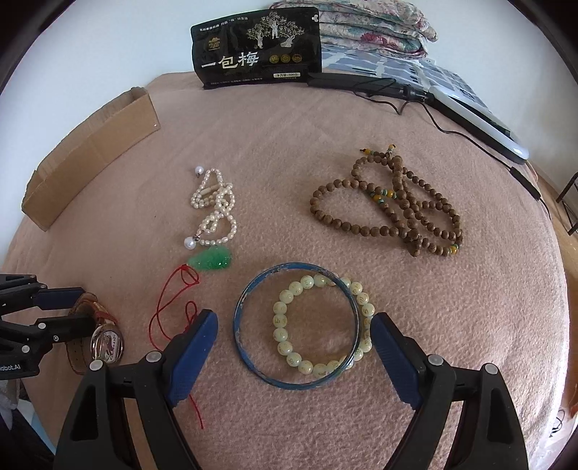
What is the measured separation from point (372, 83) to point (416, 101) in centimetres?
8.3

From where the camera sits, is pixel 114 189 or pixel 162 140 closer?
pixel 114 189

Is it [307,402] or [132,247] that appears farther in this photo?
[132,247]

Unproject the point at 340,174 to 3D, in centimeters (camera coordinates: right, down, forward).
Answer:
(4.2, -6.4, 17.5)

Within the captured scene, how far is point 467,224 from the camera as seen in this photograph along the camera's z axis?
14.6cm

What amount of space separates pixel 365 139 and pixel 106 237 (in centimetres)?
27.8

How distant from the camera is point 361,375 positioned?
10.2 centimetres

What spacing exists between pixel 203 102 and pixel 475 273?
1.384 feet

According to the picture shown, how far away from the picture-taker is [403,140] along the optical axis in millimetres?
207

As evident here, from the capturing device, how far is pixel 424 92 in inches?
10.80

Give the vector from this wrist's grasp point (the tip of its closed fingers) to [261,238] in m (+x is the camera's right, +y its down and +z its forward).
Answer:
(-0.021, -0.045, 0.017)

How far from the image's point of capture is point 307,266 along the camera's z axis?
0.13 m

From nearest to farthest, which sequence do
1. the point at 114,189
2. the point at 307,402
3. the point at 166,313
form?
the point at 307,402 < the point at 166,313 < the point at 114,189

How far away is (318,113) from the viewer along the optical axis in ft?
0.78

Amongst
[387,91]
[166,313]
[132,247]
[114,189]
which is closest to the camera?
[166,313]

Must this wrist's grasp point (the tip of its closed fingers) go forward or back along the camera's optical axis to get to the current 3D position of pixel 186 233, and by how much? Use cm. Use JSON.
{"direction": "forward", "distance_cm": 2.2}

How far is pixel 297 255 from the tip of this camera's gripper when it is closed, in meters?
0.04

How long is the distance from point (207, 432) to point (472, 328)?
177mm

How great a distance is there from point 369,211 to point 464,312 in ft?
0.33

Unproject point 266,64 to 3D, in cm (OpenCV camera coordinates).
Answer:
(-4.2, -32.4, 28.3)

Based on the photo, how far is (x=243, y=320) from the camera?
120 millimetres

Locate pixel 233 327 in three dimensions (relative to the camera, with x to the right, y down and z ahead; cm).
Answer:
(-3.2, 4.3, 11.6)

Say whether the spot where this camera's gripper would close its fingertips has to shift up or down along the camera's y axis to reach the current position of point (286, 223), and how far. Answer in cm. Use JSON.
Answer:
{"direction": "up", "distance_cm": 5.5}

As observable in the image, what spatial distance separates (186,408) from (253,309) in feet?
0.24

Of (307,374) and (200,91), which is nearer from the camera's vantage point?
(307,374)

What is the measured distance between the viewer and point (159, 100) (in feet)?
1.10

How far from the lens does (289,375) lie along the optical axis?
0.342 feet
